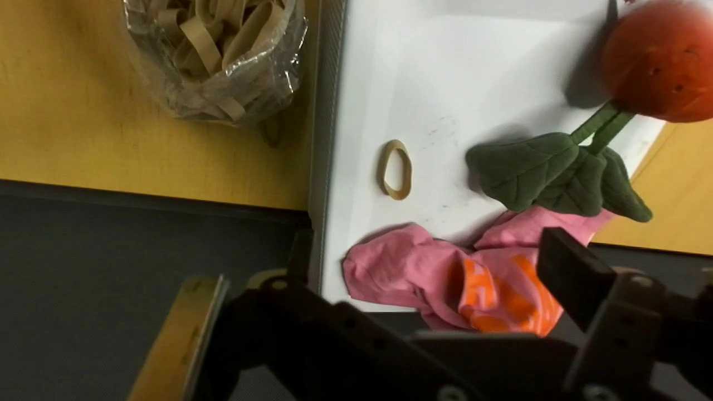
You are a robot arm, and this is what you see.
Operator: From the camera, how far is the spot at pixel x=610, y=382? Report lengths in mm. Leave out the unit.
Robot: 71
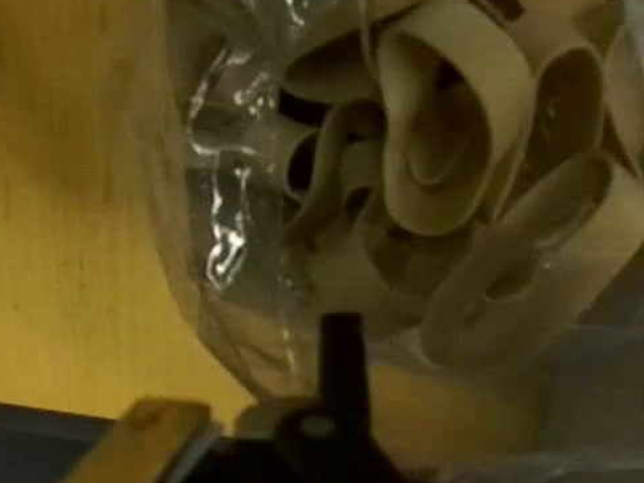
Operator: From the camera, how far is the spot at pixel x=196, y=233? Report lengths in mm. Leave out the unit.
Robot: 241
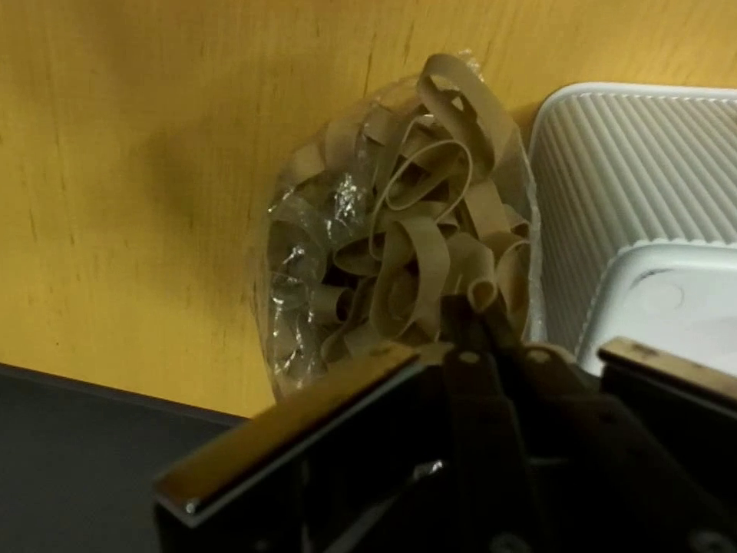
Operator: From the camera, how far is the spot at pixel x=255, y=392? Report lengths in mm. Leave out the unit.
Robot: 508
